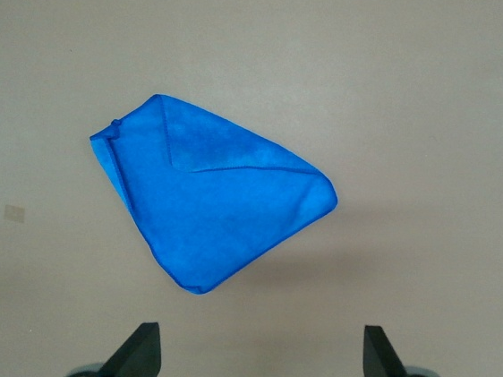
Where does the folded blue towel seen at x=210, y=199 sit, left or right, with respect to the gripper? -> left
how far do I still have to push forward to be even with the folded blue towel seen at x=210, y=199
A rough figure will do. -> about 38 cm
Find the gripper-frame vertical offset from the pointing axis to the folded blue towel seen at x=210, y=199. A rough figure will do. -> up by 3 cm
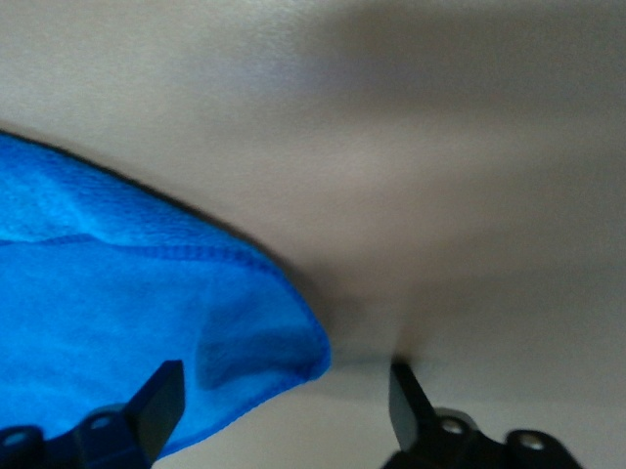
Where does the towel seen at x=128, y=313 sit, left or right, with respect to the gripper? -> left
